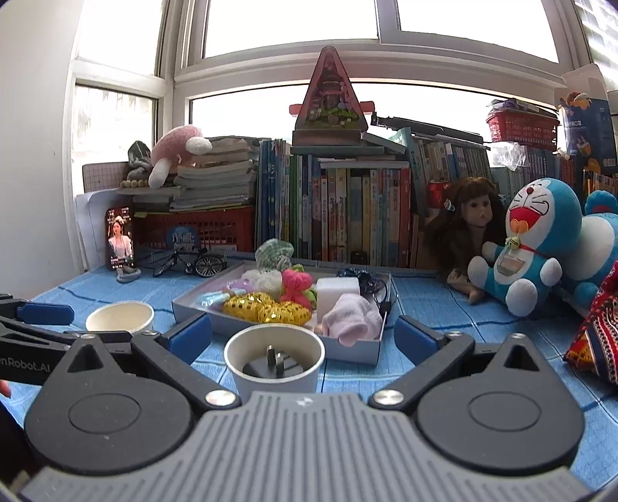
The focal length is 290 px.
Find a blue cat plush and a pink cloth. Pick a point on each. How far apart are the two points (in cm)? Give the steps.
Blue cat plush: pixel (544, 215), depth ≈ 33.2 cm
Pink cloth: pixel (355, 319), depth ≈ 32.5 cm
Offset in the image plane ≈ 33.9 cm
Depth offset = 33.2 - 32.5 = 0.7 cm
Straight-line distance = √(offset in the image plane² + depth offset²) = √(33.9² + 0.7²) = 33.9 cm
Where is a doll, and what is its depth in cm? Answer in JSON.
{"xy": [471, 218], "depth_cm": 50.0}
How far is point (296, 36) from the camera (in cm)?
76.0
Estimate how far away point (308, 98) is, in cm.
66.9
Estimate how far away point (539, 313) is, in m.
0.359
